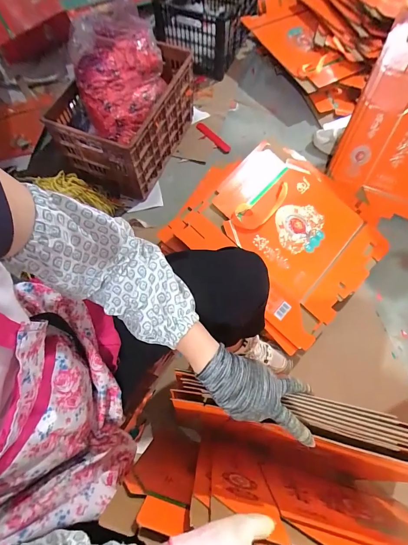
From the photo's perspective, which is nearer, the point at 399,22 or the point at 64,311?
the point at 64,311

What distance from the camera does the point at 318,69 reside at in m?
1.198

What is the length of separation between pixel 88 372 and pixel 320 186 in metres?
0.854

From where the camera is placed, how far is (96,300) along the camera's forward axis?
17.29 inches

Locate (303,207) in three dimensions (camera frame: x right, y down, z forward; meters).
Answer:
(0.300, -0.196, 0.910)

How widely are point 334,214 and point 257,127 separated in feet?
1.910

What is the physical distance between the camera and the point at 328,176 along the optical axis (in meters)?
1.060

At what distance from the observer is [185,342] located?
0.387 metres

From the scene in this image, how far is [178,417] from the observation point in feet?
2.602

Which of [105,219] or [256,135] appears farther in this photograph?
[256,135]

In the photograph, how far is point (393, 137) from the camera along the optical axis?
0.923 metres

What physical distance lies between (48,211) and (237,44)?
71.33 inches

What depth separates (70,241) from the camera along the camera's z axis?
0.330 meters

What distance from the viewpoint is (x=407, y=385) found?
2.720 ft

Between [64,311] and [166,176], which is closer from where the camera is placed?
[64,311]

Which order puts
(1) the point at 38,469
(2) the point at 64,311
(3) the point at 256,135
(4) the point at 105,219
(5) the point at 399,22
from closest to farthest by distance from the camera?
(4) the point at 105,219 → (1) the point at 38,469 → (2) the point at 64,311 → (5) the point at 399,22 → (3) the point at 256,135

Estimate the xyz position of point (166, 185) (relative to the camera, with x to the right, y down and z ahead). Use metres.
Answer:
(-0.142, -0.326, 1.127)

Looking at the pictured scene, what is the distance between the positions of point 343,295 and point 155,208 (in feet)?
2.244

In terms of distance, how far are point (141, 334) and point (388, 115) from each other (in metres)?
1.004

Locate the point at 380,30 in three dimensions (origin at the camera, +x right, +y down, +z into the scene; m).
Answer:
(0.744, -1.019, 1.269)

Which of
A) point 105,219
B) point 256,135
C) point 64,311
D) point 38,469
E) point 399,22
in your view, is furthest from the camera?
point 256,135

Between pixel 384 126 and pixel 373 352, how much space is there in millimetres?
687

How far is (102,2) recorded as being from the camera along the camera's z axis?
1.785 metres
